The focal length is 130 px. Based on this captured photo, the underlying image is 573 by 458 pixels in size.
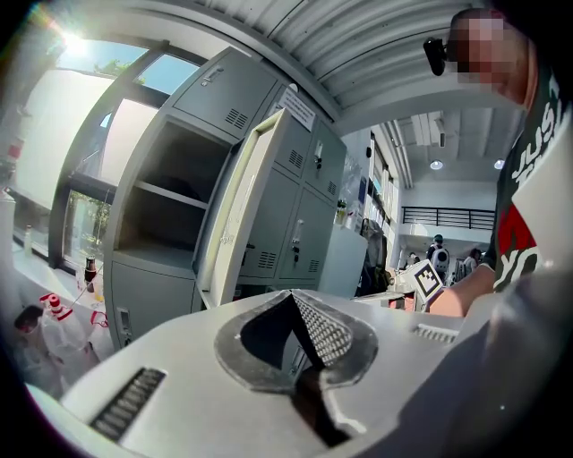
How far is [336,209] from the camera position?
0.786 m

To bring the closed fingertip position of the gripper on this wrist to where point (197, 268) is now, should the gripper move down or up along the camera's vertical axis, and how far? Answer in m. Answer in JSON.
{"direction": "down", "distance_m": 0.068}

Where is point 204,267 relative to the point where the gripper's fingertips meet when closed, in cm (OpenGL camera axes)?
(-19.7, -3.9, -16.4)

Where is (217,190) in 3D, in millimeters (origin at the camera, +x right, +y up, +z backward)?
(-220, 114, -387)

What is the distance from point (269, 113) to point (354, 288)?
1.258 metres

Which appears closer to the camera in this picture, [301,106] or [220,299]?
[220,299]

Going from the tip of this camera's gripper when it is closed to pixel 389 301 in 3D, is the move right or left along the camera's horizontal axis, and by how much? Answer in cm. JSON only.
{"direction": "right", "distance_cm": 17.7}

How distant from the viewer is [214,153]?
0.409 metres

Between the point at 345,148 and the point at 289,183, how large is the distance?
601mm

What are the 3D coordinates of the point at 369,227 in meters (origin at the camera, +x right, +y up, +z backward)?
(1.416, -0.003, -2.140)

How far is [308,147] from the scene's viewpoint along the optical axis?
1.997ft

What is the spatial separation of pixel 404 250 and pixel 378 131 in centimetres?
514.1

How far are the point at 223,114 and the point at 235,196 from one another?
0.344m

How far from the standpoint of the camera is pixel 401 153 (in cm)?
364.2

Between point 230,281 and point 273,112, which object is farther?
point 273,112

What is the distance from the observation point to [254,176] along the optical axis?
0.211 m

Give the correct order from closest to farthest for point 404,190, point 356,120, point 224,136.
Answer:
1. point 224,136
2. point 356,120
3. point 404,190

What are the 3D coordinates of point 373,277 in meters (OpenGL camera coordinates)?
(0.820, -0.480, -1.119)

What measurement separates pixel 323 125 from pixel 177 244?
1002mm

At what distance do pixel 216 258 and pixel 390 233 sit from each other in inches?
233.44

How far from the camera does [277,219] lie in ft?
1.756

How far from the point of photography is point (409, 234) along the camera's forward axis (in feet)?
15.483

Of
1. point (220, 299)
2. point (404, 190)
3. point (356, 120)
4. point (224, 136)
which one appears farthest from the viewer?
point (404, 190)

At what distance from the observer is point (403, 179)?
188.90 inches

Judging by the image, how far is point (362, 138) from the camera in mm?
2050

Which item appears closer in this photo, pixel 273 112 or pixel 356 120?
pixel 273 112

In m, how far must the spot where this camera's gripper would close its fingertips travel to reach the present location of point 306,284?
0.621
